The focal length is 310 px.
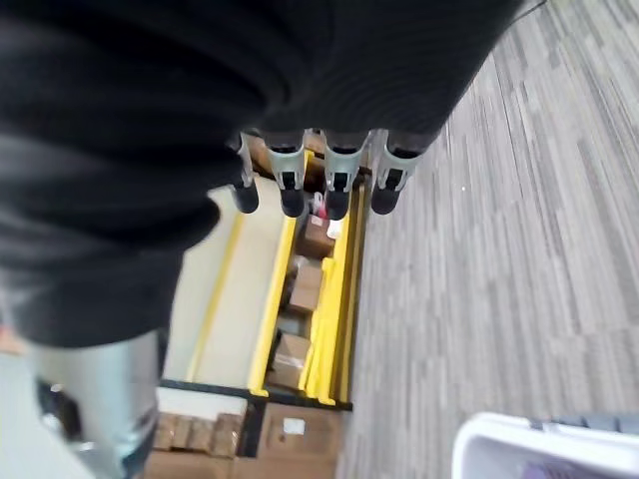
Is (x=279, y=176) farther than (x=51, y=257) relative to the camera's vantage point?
Yes

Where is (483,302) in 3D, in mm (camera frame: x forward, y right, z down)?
(1029, 584, 152)

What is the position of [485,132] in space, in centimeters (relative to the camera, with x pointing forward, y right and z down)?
(117.0, 67.3, -45.9)

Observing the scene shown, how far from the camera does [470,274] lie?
1110 millimetres

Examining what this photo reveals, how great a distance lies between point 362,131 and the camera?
9.5 centimetres

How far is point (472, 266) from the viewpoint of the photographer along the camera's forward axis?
43.58 inches

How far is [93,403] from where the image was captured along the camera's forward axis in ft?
0.30

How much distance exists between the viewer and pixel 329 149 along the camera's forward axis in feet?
0.41

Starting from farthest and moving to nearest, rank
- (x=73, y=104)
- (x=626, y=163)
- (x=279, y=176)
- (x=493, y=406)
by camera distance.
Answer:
(x=493, y=406), (x=626, y=163), (x=279, y=176), (x=73, y=104)

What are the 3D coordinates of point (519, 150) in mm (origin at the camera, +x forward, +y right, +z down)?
(1004, 685, -338)

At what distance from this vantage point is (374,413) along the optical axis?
1.54 meters

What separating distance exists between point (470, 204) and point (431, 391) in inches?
28.15

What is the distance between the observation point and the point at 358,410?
1700 mm

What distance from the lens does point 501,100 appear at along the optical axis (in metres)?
1.12

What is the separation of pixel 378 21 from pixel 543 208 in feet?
3.49

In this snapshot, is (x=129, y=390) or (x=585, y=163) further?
(x=585, y=163)

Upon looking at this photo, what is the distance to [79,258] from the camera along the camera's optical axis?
63 mm

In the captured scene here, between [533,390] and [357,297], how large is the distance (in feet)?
4.02

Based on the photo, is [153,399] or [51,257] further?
[153,399]

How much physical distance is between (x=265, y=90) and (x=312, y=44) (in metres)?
0.01

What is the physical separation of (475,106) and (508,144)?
0.30m

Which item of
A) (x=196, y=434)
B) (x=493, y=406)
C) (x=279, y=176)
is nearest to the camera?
(x=279, y=176)

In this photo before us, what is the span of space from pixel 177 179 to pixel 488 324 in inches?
44.60
